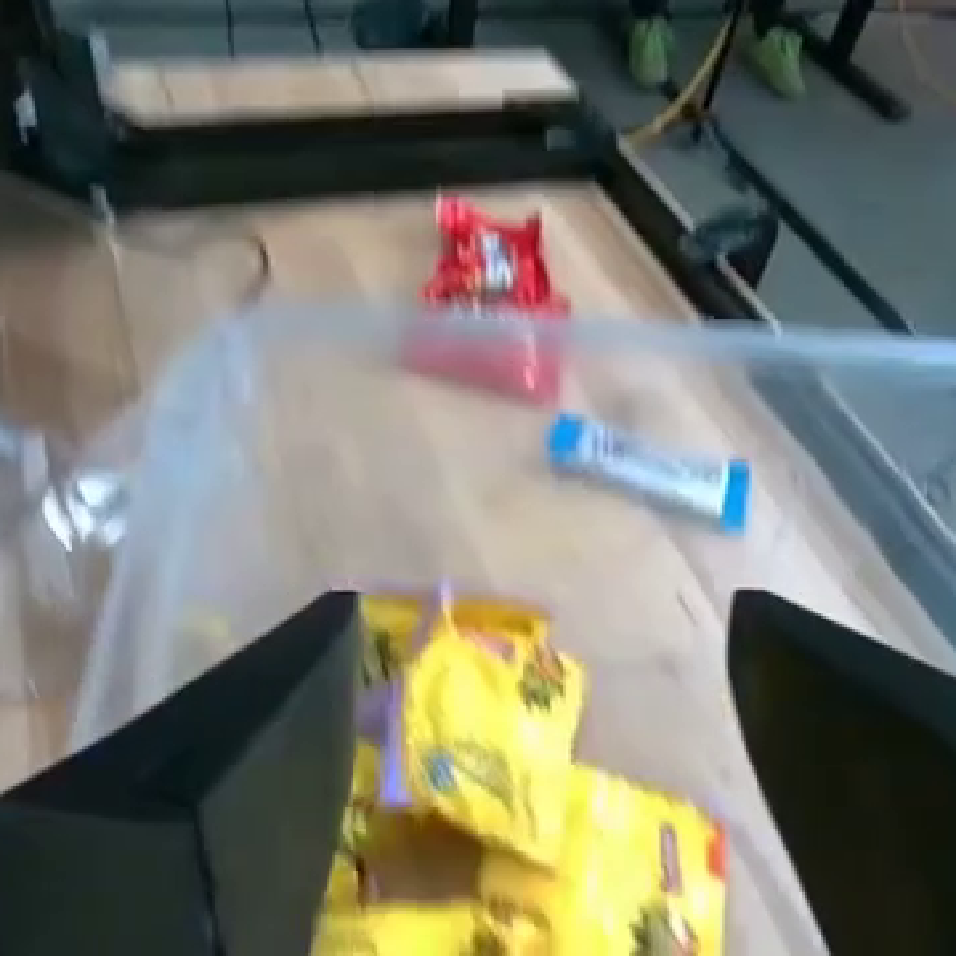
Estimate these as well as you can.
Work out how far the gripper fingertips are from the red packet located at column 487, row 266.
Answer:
39.1 cm.
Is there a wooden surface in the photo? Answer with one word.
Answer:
Yes
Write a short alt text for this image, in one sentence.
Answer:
Blurry view from a gripper reaching toward brightly coloured packets at a wooden workspace.
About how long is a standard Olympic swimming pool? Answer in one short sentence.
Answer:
An Olympic swimming pool is 50 metres long.
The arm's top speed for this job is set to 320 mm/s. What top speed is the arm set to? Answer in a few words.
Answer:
320 mm/s
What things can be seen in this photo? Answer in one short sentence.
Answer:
A red packet, a white tube with blue ends, yellow packets, clear plastic and dark gripper jaws are in view over a wooden surface.
